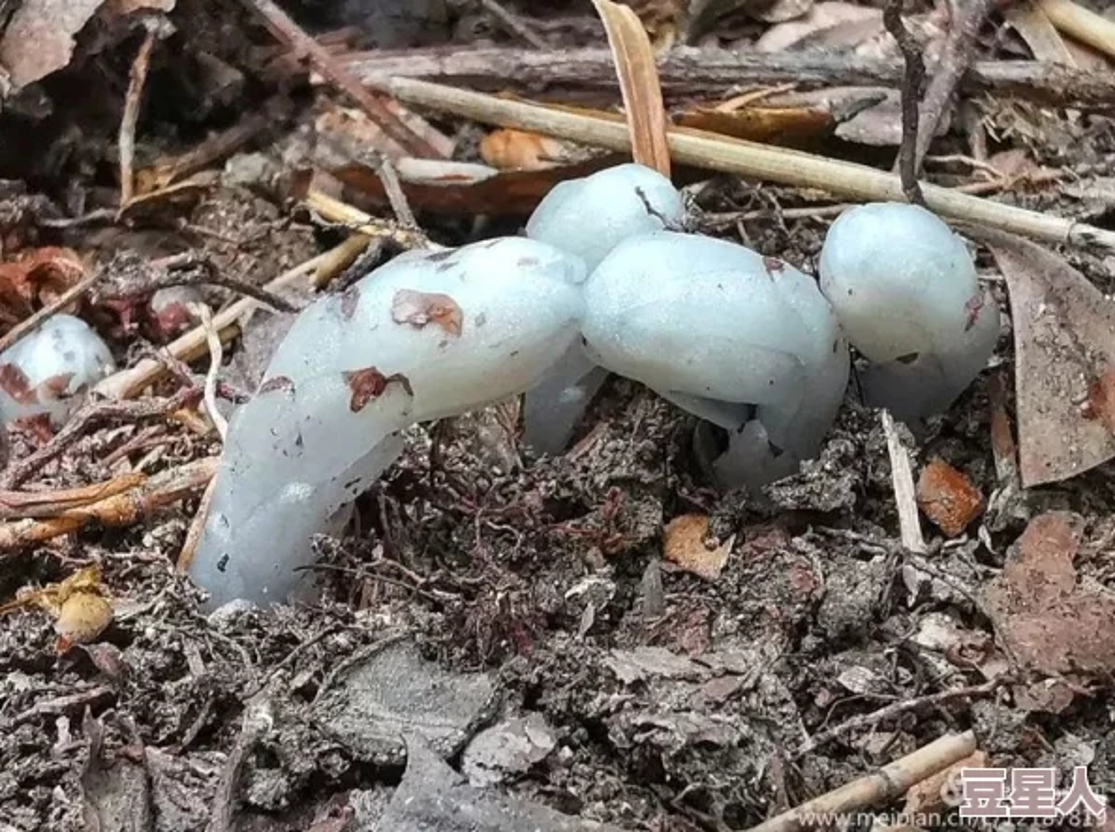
Input: So how far away from us is the thin branch near <226, 322> in this picture?
Output: 20 centimeters
Input: Estimate depth: the dead leaf near <464, 184>.
Output: 21 centimeters
Input: From the dead leaf near <464, 184>, how far is the thin branch near <226, 322>?
Output: 3 centimeters
